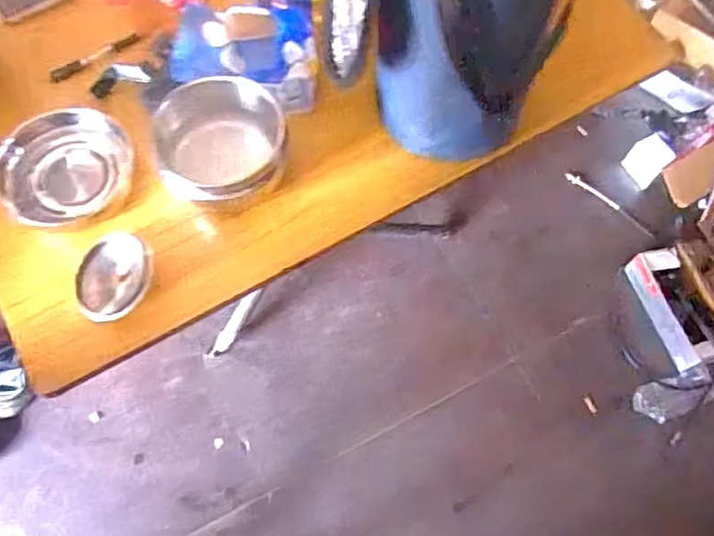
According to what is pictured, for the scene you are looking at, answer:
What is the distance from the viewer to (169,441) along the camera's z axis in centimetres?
127.1

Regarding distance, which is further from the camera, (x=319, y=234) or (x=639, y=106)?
(x=639, y=106)

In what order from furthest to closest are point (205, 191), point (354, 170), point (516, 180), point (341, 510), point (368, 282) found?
1. point (516, 180)
2. point (368, 282)
3. point (341, 510)
4. point (354, 170)
5. point (205, 191)

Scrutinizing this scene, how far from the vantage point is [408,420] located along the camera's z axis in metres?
1.333

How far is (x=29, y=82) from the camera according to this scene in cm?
92.5

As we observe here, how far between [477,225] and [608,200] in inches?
13.57

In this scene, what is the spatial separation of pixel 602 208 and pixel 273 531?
3.562 ft

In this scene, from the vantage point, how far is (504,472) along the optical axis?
4.266 ft

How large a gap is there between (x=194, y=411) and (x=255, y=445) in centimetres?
14.5

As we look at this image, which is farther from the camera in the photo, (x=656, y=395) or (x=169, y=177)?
(x=656, y=395)

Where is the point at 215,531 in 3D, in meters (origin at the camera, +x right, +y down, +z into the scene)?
(-0.274, 0.513, 1.197)

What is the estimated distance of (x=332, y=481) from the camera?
1.260m

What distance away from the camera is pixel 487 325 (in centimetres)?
145.1

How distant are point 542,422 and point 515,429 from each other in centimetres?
6.1

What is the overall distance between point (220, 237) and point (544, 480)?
0.939 metres

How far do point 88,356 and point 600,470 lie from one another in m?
1.073

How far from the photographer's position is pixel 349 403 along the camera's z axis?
4.358 ft

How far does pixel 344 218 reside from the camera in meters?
0.715

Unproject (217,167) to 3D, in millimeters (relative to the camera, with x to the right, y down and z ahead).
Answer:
(-165, -119, 740)

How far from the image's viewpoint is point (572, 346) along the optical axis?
1410 mm

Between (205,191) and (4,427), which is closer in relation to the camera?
(205,191)

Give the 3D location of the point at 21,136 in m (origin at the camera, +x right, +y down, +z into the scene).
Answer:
(-0.389, -0.152, 0.735)

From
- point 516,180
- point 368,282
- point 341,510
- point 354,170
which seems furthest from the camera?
point 516,180
